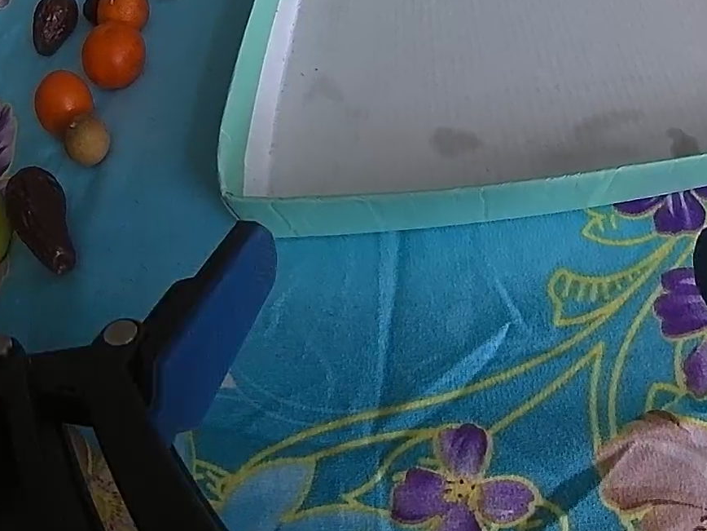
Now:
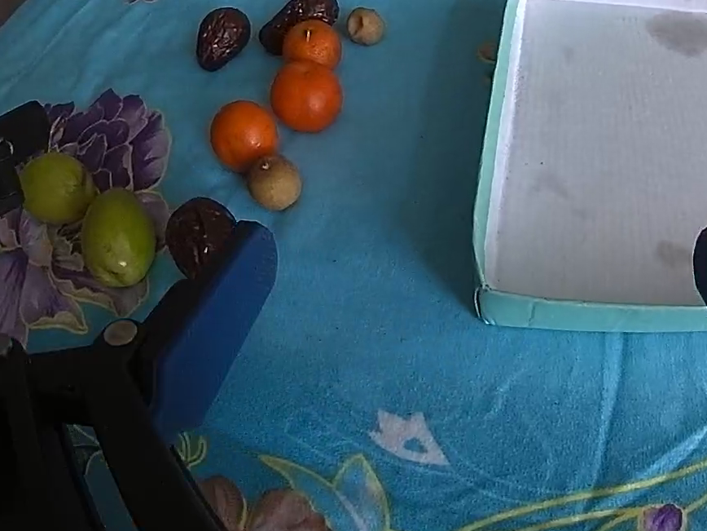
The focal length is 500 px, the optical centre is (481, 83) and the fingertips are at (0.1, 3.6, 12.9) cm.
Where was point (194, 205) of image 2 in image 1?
[21, 175]
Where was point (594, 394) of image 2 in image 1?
[370, 301]
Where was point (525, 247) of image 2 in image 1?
[297, 155]
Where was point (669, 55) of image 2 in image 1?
out of view
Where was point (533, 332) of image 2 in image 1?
[307, 241]
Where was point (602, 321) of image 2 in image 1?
[370, 220]
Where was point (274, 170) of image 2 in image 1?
[80, 127]
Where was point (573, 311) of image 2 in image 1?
[327, 209]
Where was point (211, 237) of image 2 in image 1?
[33, 200]
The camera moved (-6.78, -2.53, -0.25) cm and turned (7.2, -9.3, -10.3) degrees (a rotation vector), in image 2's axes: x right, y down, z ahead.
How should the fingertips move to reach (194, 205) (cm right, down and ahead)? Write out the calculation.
Same point in image 1: (21, 175)
Lens distortion: too large to triangulate
Depth by eye: about 18.6 cm
Right of the camera: about -12.4 cm
Down from the camera: about 5.3 cm
From the fingertips = (right, down, depth) - fingertips = (-12.4, 5.3, 18.6) - (0.1, 3.6, 12.9) = (-12.5, 1.7, 5.7) cm
Between the fingers? no
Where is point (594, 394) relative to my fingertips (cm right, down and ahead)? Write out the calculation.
Same point in image 1: (370, 301)
Lens distortion: too large to triangulate
Depth by eye: about 15.2 cm
Right of the camera: about 4.1 cm
Down from the camera: about 11.2 cm
From the fingertips = (right, down, depth) - fingertips = (4.1, 11.2, 15.2) - (0.1, 3.6, 12.9) = (4.0, 7.6, 2.3) cm
Between the fingers? no
